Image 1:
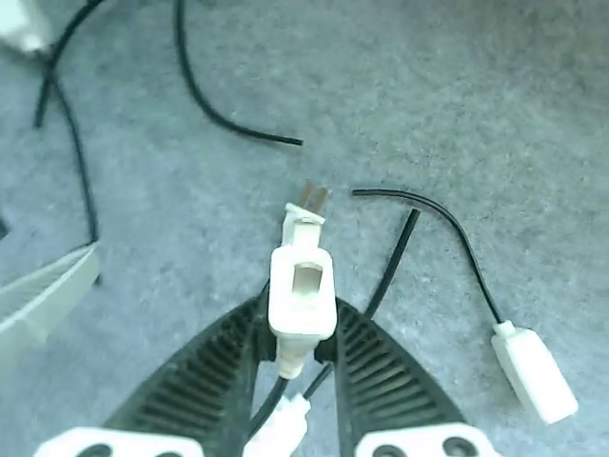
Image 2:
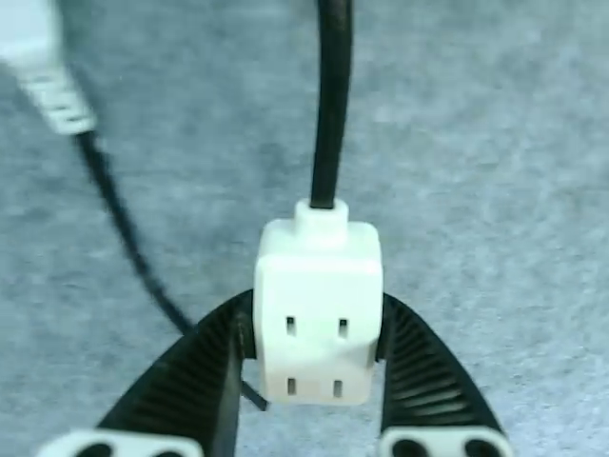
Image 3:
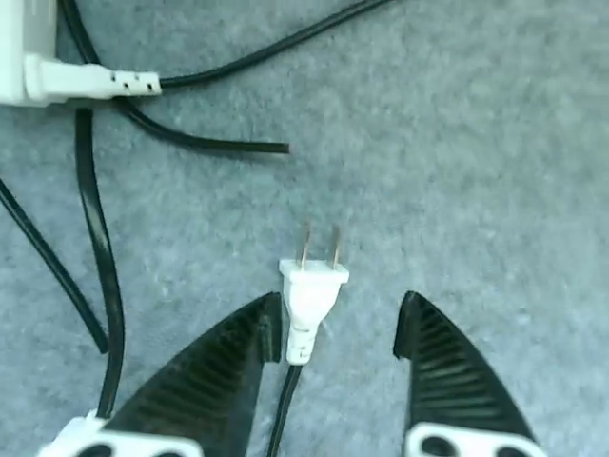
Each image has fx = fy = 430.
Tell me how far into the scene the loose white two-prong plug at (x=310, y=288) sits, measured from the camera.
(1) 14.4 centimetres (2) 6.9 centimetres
1
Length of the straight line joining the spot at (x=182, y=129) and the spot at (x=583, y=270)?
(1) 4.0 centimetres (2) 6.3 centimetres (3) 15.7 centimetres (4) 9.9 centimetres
3
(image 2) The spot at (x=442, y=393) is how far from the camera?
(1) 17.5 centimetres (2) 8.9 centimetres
2
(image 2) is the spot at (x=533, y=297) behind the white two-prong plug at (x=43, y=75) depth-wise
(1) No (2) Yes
2
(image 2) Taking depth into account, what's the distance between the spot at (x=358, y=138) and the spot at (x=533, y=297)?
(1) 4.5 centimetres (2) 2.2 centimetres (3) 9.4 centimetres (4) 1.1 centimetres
3
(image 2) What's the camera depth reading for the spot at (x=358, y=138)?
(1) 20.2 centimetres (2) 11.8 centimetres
2
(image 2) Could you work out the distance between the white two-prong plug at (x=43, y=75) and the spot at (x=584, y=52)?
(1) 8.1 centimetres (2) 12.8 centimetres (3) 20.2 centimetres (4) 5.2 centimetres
2
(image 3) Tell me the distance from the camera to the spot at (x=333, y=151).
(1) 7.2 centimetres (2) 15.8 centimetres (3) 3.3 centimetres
2
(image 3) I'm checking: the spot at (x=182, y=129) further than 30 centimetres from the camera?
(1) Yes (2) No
2
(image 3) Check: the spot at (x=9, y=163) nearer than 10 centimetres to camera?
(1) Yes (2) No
2
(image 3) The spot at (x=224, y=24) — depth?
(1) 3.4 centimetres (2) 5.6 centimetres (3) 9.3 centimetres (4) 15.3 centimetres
4
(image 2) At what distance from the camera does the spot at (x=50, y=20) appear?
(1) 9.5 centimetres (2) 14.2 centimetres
1
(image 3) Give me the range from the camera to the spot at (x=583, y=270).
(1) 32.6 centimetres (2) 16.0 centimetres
2
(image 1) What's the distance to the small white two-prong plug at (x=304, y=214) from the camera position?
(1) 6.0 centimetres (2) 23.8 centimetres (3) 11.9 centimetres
2
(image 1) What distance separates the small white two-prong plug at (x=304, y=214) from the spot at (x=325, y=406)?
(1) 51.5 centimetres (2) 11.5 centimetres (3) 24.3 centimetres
2
